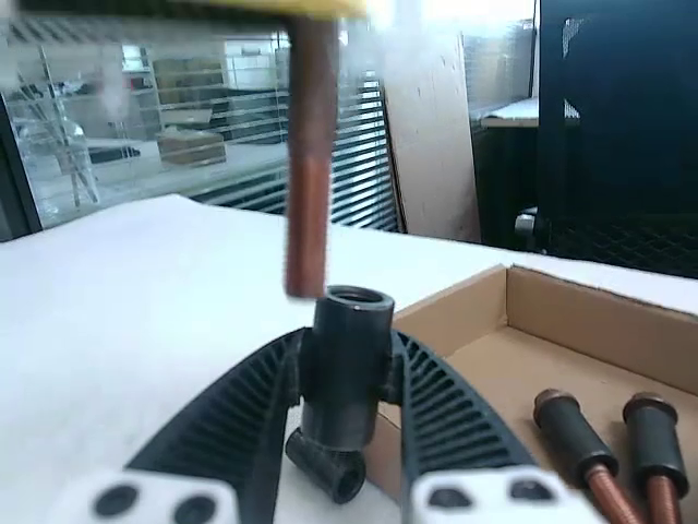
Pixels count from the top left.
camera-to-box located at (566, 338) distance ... 29.2 cm.
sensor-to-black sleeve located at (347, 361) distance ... 11.7 cm.
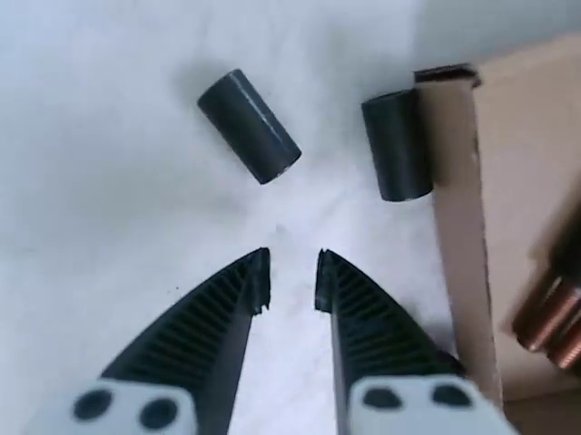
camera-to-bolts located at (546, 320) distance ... 16.6 cm.
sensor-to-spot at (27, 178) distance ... 14.8 cm.
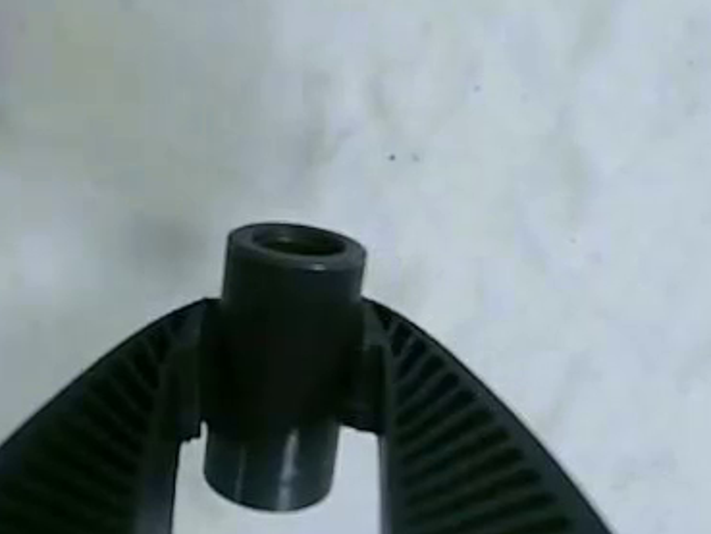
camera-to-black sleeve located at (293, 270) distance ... 11.6 cm.
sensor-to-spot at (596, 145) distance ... 15.1 cm.
